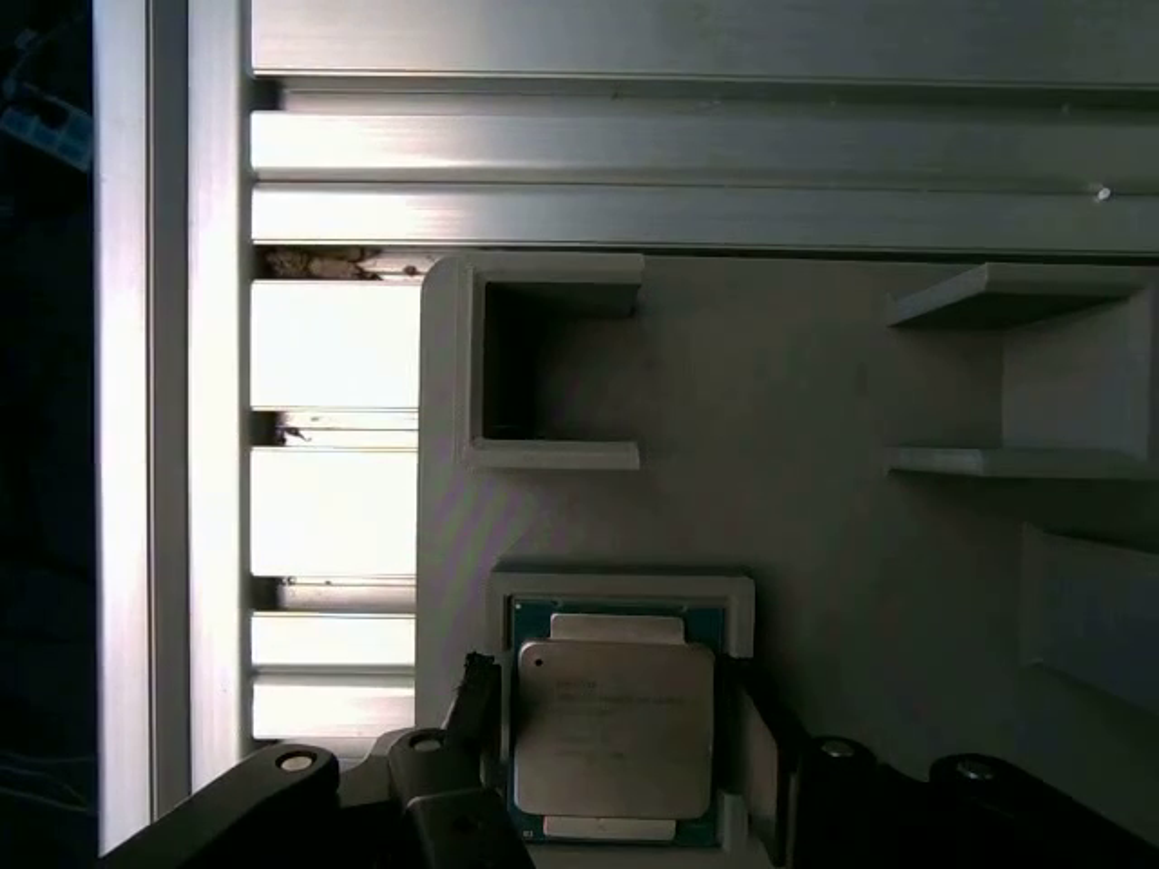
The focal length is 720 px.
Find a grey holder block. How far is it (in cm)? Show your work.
Position in the image: (517, 299)
Edges: (533, 254), (533, 469)
Size in the image = 469 - 254 = 215 px
Actual size ≈ 3.9 cm
Depth = focal length × actual size / size in the image = 720 × 3.9 / 215 = 13.1 cm
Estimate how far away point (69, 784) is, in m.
1.005
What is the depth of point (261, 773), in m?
0.099
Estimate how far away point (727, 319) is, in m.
0.165
